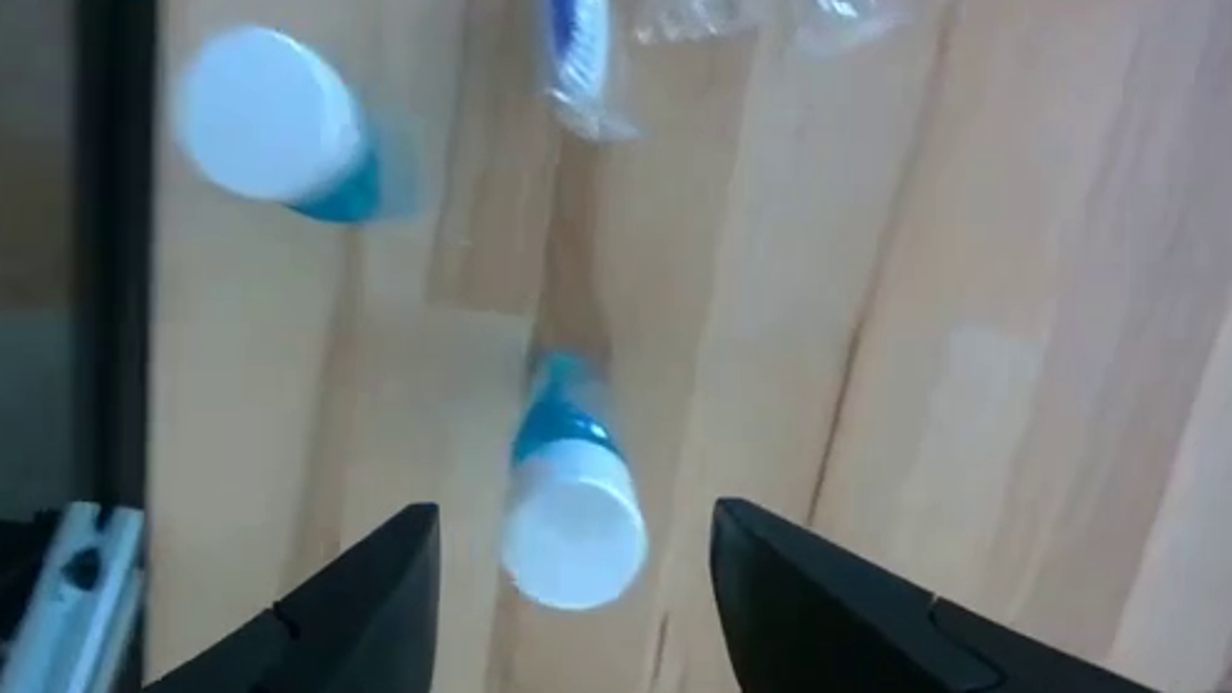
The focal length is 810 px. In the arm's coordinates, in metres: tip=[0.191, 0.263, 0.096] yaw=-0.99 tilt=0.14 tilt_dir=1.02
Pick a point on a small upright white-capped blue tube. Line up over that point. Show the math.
Small upright white-capped blue tube: at (572, 517)
Spot straight below the gripper: (588, 506)
Gap right in the image ≈ -0.002 m
Gap up in the image ≈ -0.002 m
Image right, in the arm's axes = (cos(yaw), sin(yaw)) = (cos(-0.99), sin(-0.99)) = (0.549, -0.836)
Image up, in the arm's axes = (-sin(yaw), cos(yaw)) = (0.836, 0.549)
Move = gap right × image right + gap up × image up = -0.002 × (0.549, -0.836) + (-0.002) × (0.836, 0.549) = (-0.003, 0.001) m
Target = tip + move = (0.191, 0.263) + (-0.003, 0.001) = (0.188, 0.264) m
Distance to move = √((-0.003)² + 0.001²) = 0.003 m
Already lined up (within 0.02 m)? 0.003 < 0.02, so yes
